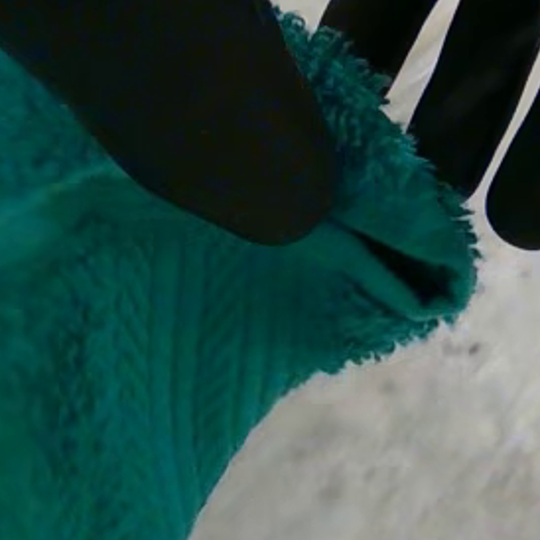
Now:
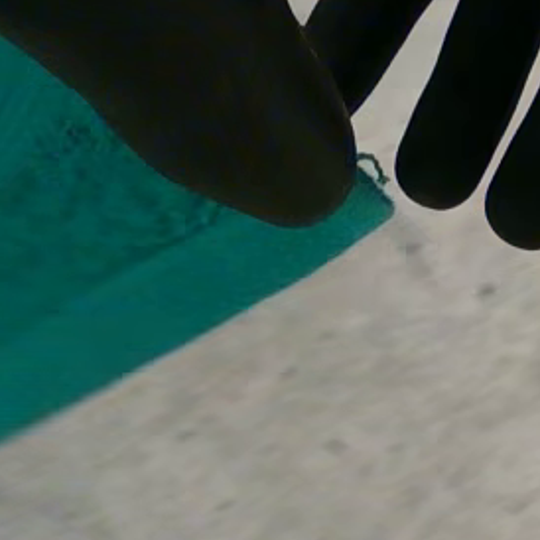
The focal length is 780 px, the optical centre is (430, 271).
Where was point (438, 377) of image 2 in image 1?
out of view
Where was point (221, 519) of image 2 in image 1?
out of view
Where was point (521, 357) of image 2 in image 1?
out of view
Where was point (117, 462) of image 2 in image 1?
out of view
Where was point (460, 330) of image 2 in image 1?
out of view
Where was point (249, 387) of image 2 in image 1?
out of view
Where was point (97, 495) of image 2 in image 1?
out of view
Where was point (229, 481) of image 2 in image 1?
out of view
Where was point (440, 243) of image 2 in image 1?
out of view
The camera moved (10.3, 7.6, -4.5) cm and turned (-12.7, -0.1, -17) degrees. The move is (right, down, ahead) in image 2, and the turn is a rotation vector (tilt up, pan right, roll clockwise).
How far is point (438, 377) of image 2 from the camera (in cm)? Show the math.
Match in image 1: out of view, so can't triangulate
Depth by eye ≈ 54.7 cm
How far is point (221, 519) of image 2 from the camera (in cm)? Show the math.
Match in image 1: out of view, so can't triangulate
Depth by eye ≈ 49.3 cm
